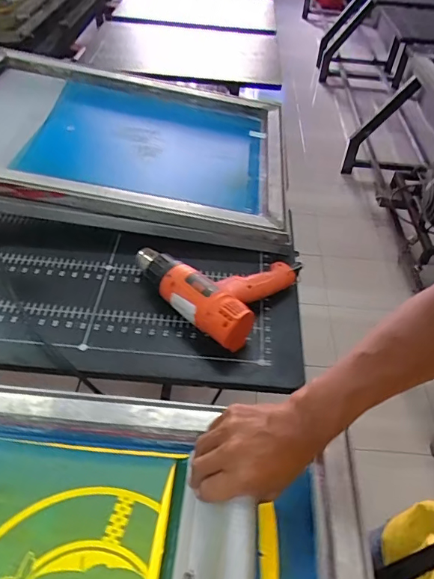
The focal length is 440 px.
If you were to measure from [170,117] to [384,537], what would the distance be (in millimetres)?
889

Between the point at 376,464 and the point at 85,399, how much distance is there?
1.247 meters

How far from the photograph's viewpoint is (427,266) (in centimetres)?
199.9

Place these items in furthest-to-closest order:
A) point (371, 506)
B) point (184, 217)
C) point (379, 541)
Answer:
point (371, 506)
point (184, 217)
point (379, 541)

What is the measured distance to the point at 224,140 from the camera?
1018 millimetres

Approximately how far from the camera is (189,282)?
62.6 centimetres

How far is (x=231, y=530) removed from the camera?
37.5cm

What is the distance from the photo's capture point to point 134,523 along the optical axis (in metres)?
0.470

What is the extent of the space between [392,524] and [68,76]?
109.7cm

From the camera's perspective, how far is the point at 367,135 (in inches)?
93.93

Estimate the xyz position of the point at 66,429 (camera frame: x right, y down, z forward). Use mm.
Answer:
(-179, 167, 527)

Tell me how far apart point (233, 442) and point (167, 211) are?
1.435ft

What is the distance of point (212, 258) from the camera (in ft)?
2.520

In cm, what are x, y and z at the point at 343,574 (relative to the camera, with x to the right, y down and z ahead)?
(12.3, 27.8, 43.1)

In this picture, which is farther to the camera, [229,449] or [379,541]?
[379,541]

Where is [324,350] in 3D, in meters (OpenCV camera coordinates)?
(0.430, 0.244, 1.776)

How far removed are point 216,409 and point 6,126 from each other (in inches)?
40.69

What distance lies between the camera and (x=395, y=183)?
2.378m

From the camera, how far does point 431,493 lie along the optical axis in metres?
1.449

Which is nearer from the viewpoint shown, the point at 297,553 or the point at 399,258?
the point at 297,553

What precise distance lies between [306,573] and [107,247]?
596 mm

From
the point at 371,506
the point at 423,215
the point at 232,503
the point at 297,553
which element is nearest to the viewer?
the point at 232,503

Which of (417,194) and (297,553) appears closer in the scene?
(297,553)
